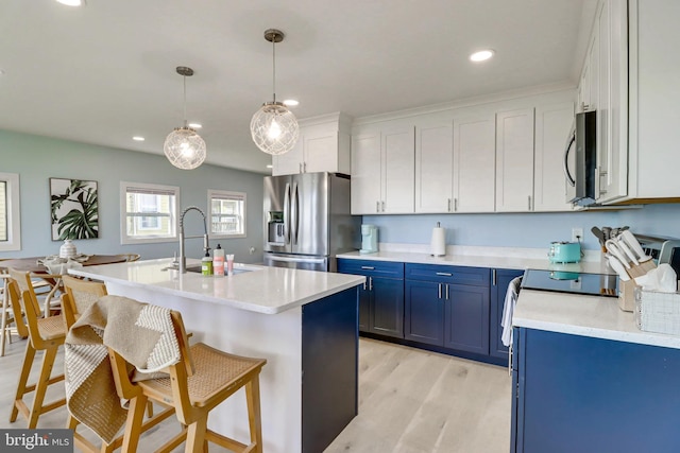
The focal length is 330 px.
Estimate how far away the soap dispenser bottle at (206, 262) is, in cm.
209.6
